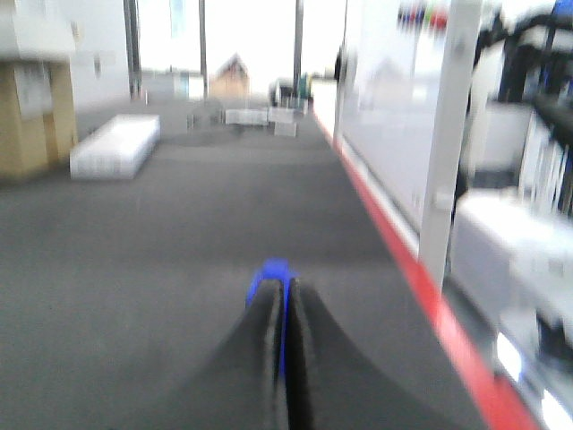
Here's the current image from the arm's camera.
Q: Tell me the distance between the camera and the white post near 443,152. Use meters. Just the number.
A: 0.606
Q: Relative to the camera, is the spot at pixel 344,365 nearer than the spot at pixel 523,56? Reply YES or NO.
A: YES
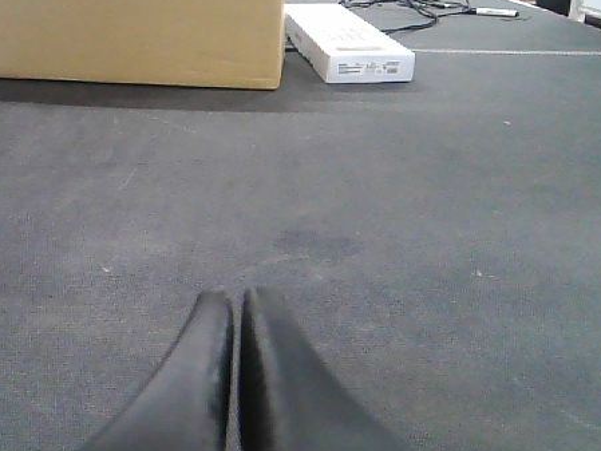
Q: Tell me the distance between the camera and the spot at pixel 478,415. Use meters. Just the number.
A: 0.376
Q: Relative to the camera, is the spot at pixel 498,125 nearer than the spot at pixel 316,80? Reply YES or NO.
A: YES
